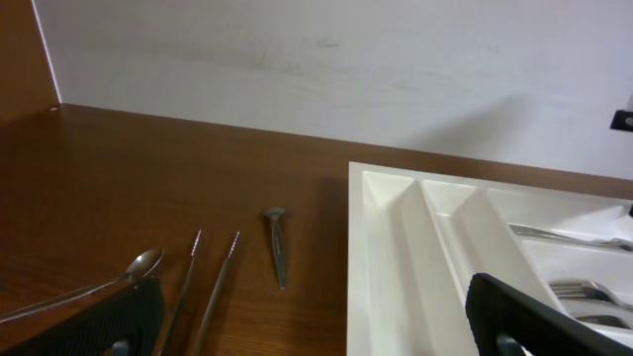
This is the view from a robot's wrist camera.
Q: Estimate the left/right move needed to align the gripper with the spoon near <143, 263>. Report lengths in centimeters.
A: It's 16.6 cm left.
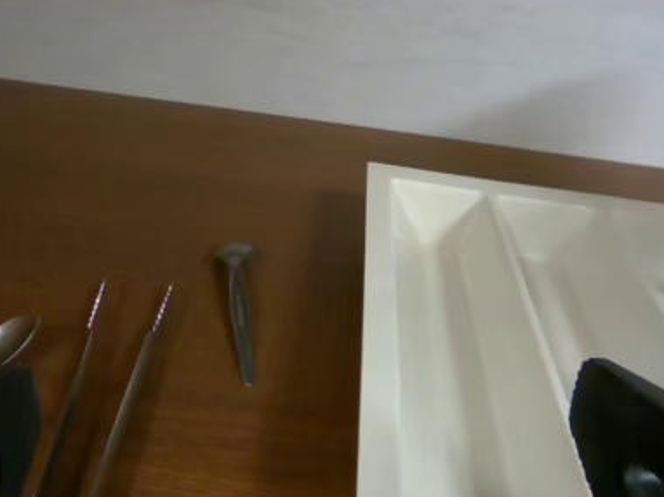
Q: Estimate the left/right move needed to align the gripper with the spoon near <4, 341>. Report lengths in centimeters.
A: It's 16.6 cm left.
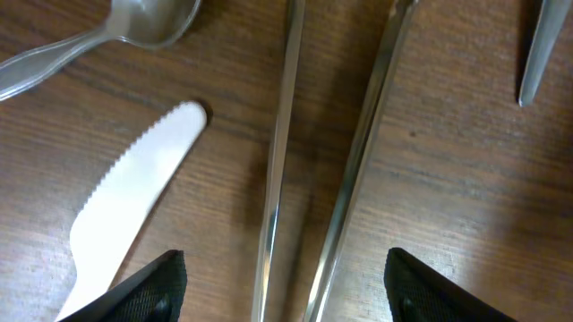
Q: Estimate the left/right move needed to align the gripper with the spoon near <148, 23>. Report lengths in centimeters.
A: It's 4.7 cm left.
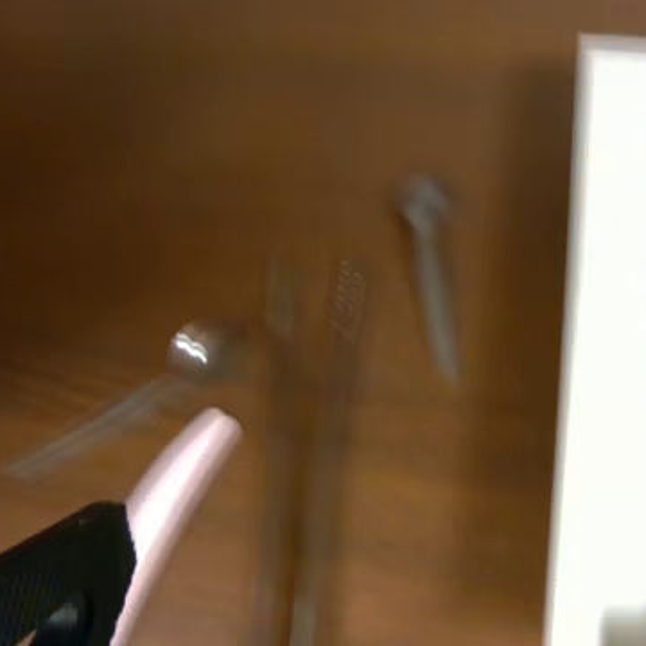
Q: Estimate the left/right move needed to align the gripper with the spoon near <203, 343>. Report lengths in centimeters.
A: It's 11.6 cm left.
